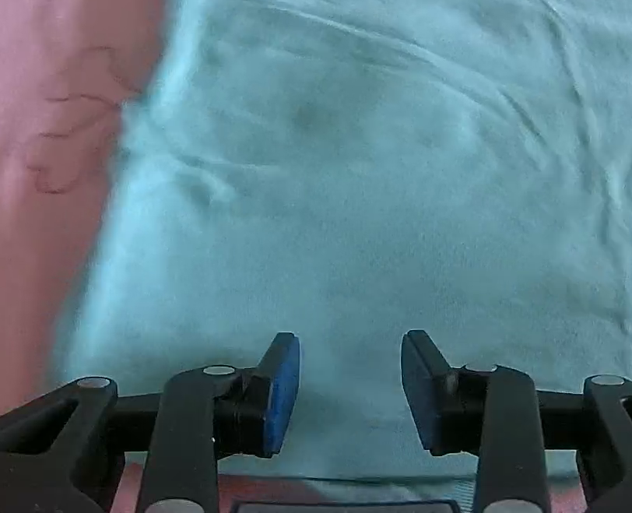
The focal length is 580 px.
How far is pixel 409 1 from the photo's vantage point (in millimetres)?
260

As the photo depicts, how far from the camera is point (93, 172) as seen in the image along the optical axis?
0.210m

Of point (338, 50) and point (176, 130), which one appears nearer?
point (176, 130)

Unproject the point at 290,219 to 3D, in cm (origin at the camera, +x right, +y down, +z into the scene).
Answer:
(-0.9, -1.3, 20.1)

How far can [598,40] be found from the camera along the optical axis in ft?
0.848

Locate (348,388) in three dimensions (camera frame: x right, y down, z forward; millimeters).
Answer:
(10, 41, 176)

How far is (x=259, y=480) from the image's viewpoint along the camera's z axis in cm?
16.3

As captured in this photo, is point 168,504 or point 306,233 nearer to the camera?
point 168,504

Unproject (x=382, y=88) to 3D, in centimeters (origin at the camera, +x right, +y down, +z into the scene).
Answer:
(2.7, -6.9, 23.1)

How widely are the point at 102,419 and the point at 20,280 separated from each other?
12.5 centimetres

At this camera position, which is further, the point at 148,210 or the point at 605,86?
the point at 605,86

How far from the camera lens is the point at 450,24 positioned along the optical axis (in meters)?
0.254

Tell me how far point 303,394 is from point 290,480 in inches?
1.07

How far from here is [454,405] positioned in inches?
3.90

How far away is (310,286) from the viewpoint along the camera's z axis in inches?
7.50

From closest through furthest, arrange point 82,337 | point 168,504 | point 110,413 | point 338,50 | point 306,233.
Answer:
point 168,504 < point 110,413 < point 82,337 < point 306,233 < point 338,50

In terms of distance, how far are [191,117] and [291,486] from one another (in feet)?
0.446

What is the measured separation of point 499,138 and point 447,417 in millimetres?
154

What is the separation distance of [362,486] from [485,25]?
8.42 inches

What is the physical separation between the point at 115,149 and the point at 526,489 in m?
0.192

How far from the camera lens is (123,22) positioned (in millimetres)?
249

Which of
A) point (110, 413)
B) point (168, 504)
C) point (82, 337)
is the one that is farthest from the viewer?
point (82, 337)

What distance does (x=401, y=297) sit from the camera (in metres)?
0.190
